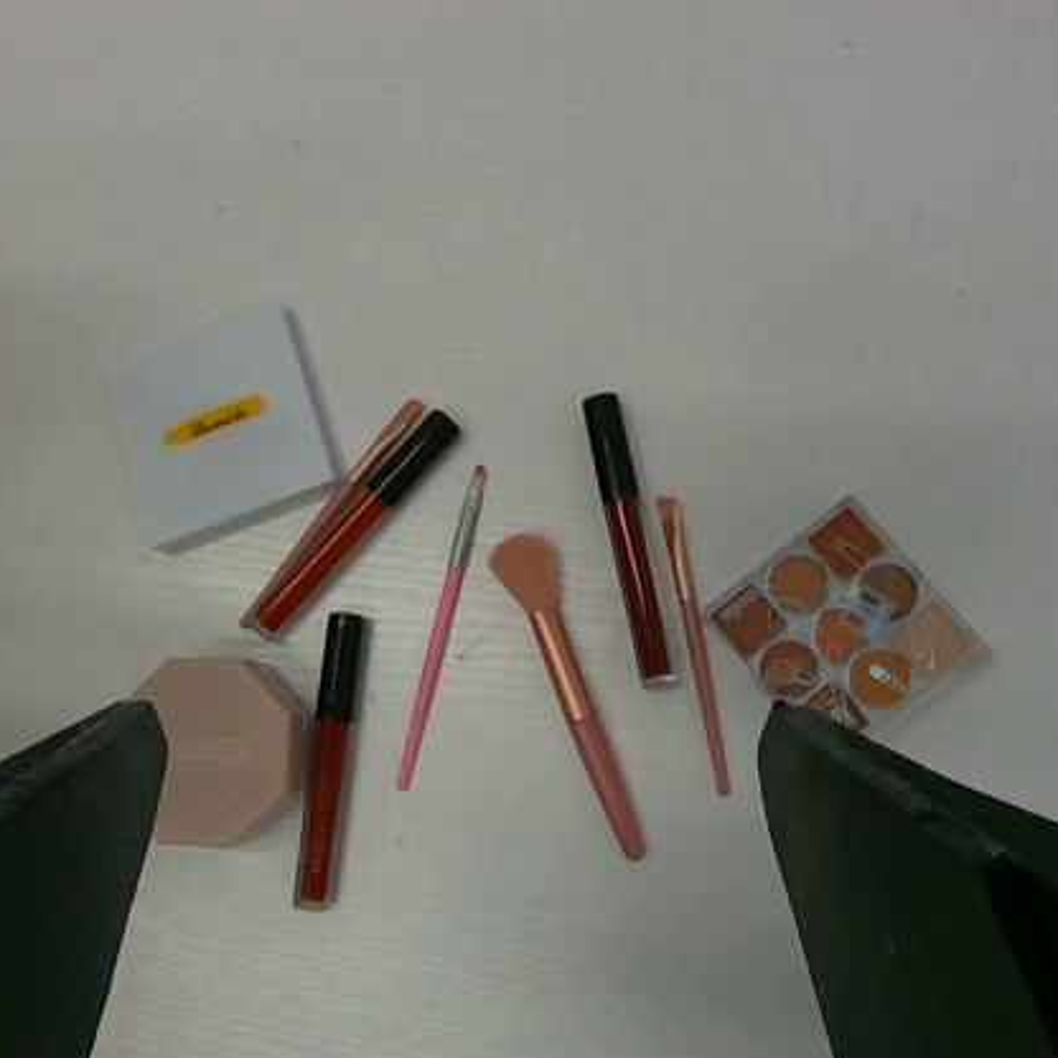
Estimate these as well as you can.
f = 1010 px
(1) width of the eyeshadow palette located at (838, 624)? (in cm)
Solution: approximately 6.3 centimeters
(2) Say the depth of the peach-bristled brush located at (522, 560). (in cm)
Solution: approximately 35.2 centimeters
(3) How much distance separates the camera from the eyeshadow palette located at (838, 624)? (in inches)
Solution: approximately 13.1 inches
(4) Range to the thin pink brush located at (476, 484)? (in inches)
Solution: approximately 14.3 inches
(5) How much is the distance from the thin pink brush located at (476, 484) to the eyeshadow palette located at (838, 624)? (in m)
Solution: approximately 0.133 meters
